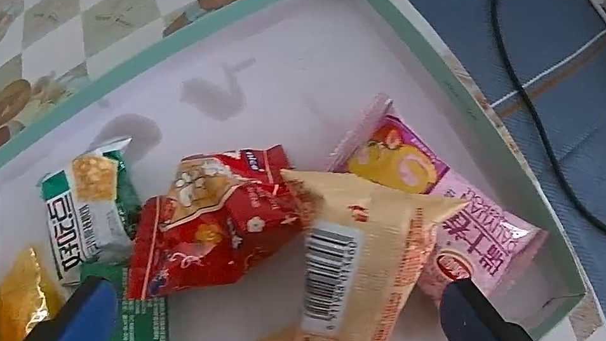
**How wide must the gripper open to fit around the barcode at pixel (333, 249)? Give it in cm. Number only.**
1.5

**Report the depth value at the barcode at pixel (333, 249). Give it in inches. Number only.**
4.9

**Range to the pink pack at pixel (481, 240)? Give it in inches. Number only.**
5.5

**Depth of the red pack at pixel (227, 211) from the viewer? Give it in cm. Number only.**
15.4

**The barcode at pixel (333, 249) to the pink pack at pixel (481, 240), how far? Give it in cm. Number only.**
6.7

